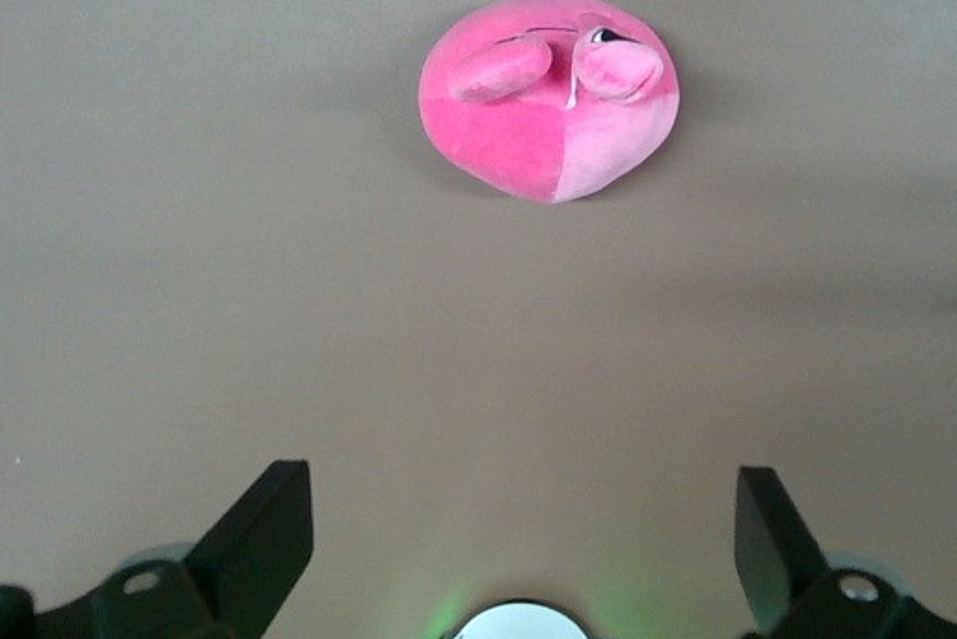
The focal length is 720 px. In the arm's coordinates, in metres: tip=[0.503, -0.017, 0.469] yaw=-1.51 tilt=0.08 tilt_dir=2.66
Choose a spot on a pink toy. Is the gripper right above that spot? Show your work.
Pink toy: at (550, 92)
Going straight down, the gripper lands at: (580, 226)
Error right in the image ≈ -0.013 m
Error up in the image ≈ 0.106 m
Image right, in the arm's axes = (cos(yaw), sin(yaw)) = (cos(-1.51), sin(-1.51)) = (0.061, -0.998)
Image up, in the arm's axes = (-sin(yaw), cos(yaw)) = (0.998, 0.061)
Move = error right * image right + error up * image up = -0.013 * (0.061, -0.998) + 0.106 * (0.998, 0.061) = (0.105, 0.019) m
New position = tip + move = (0.503, -0.017) + (0.105, 0.019) = (0.608, 0.002) m
Distance to move = sqrt(0.105^2 + 0.019^2) = 0.107 m
Lined up (within 0.02 m)? 0.107 >= 0.02, so no
